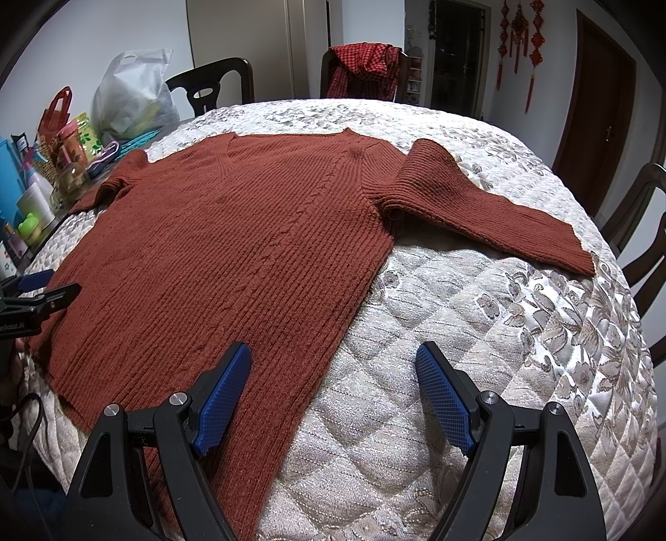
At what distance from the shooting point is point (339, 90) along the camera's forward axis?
34.21 inches

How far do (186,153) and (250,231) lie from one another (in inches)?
10.07

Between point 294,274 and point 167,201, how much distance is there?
0.605 ft

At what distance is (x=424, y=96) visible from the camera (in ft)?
7.745

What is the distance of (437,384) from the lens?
87mm

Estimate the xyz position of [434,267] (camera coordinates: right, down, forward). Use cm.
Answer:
(6.7, -0.8, 15.5)

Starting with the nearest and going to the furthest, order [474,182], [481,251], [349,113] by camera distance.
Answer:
[481,251] → [474,182] → [349,113]

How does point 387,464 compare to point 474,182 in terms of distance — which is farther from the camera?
point 474,182

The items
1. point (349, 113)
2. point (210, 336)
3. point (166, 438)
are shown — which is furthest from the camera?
point (349, 113)

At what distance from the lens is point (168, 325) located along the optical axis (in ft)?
0.404

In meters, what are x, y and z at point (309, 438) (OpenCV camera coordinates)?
(-0.009, 0.068, 0.095)

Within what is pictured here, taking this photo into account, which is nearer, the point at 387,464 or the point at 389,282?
the point at 387,464

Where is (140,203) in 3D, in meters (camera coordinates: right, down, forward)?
(-0.218, -0.087, 0.226)

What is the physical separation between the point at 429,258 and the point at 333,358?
0.302 ft

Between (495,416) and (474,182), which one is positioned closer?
(495,416)

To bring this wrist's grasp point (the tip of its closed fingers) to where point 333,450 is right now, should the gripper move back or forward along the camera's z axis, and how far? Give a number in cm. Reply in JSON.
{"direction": "back", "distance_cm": 3.8}

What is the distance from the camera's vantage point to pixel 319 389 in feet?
0.362

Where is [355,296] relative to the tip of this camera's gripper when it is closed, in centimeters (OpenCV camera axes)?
(1.2, -2.8, 0.4)

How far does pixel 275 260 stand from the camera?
152mm

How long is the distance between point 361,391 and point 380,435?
0.023m

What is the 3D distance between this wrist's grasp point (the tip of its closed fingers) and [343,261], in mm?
51

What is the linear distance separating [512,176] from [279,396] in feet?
1.157

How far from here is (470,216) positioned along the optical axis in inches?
6.95

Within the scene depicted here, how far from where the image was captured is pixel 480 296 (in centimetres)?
13.8

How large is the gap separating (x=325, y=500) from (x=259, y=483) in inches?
1.07

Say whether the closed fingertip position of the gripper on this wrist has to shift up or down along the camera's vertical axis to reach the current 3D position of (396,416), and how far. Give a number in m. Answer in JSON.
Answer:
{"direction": "down", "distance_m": 0.024}

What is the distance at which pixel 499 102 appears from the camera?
195.4 centimetres
